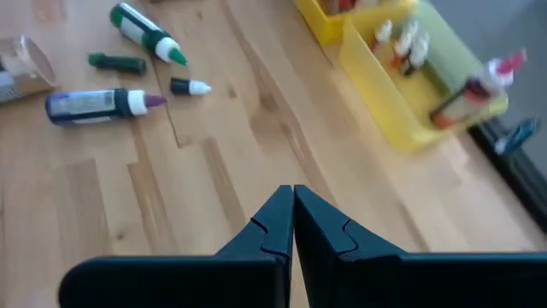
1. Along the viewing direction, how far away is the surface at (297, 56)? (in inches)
approx. 15 inches
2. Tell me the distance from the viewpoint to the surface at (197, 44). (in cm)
approx. 38 centimetres
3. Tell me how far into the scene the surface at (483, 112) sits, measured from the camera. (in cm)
approx. 31 centimetres
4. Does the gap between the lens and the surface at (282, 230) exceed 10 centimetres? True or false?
false
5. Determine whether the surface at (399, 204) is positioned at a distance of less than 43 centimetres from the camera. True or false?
true
